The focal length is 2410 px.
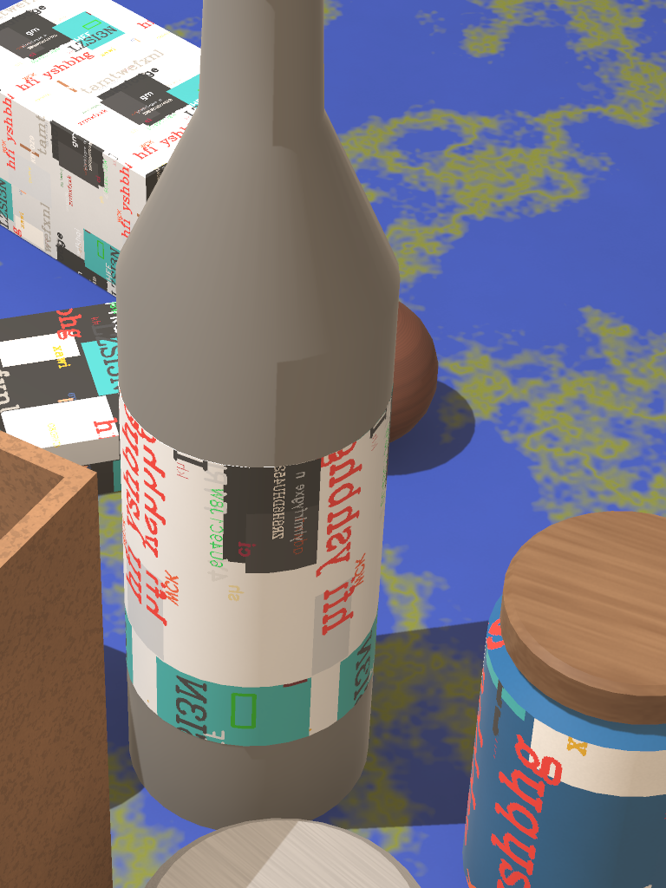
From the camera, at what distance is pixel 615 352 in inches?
36.23

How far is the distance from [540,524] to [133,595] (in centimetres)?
19.7

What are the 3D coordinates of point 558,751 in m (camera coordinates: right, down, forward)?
(0.060, 0.082, 0.643)

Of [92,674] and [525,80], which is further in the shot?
[525,80]

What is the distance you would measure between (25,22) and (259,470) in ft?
1.244

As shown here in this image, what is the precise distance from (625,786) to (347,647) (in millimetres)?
99

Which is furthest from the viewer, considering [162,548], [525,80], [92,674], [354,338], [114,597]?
[525,80]

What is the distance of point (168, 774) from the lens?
73.1 centimetres

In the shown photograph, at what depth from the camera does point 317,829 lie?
597mm

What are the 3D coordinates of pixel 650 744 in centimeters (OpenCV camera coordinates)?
(8.4, 7.9, 63.5)

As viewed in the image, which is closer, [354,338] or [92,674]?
[92,674]

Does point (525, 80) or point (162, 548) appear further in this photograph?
point (525, 80)

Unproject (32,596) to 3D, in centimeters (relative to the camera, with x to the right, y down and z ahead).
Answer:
(-6.5, 3.3, 52.4)

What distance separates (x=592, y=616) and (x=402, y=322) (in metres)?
0.224

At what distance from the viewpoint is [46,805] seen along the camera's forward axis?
1.868ft

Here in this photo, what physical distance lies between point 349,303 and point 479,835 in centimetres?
17.3

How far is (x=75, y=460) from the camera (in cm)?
83.5

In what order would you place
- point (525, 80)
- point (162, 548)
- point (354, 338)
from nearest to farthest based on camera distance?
point (354, 338)
point (162, 548)
point (525, 80)

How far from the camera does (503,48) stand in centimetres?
108.3

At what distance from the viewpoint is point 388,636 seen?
80.2 cm

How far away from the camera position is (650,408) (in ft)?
2.940

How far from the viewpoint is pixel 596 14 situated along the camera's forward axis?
1.108 metres

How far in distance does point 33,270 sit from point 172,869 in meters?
0.406
